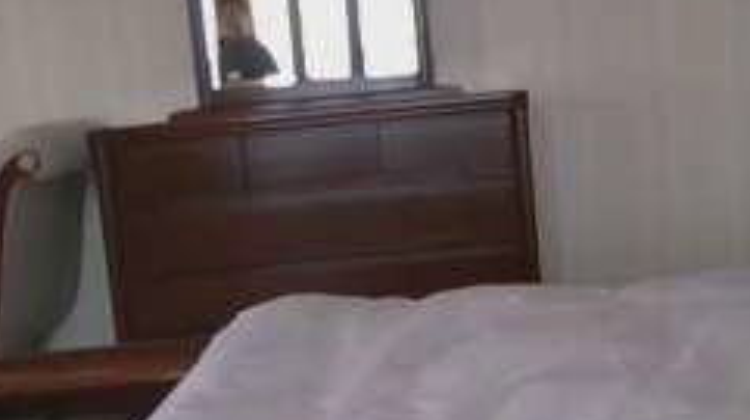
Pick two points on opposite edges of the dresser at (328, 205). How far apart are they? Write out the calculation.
Real size ≈ 112.9 cm
Endpoints: (106, 233), (526, 181)
Apparent size = √((526 - 106)² + (233 - 181)²) = 423 px
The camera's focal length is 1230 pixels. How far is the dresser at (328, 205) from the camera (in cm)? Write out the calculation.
Distance = focal length × real size / apparent size = 1230 × 112.9 / 423 = 328.3 cm
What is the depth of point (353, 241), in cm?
328.3
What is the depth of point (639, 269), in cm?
380.1
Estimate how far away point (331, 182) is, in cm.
326.7
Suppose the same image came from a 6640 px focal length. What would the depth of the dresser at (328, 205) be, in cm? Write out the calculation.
Distance = focal length × real size / apparent size = 6640 × 112.9 / 423 = 1772.2 cm
